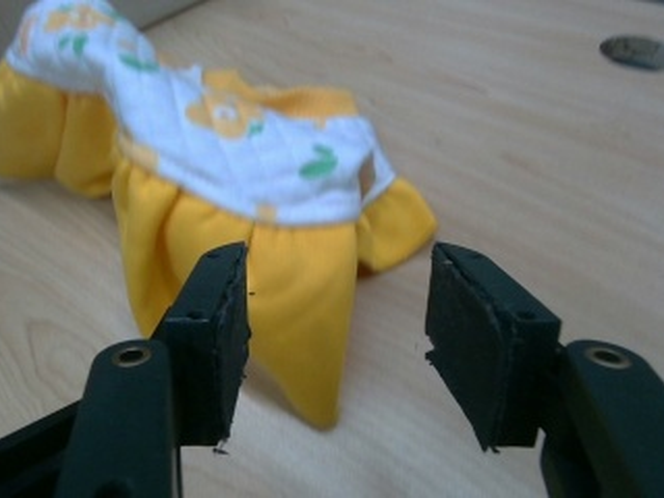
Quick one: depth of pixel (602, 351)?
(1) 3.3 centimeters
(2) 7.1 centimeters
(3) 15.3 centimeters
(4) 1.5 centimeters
2
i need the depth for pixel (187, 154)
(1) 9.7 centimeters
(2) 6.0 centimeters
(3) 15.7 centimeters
3
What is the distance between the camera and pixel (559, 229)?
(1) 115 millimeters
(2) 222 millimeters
2
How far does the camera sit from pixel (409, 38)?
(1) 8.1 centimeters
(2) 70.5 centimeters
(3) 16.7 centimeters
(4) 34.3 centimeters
4
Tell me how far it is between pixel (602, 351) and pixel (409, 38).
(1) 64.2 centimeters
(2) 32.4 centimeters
2
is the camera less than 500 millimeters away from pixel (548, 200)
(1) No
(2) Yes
2
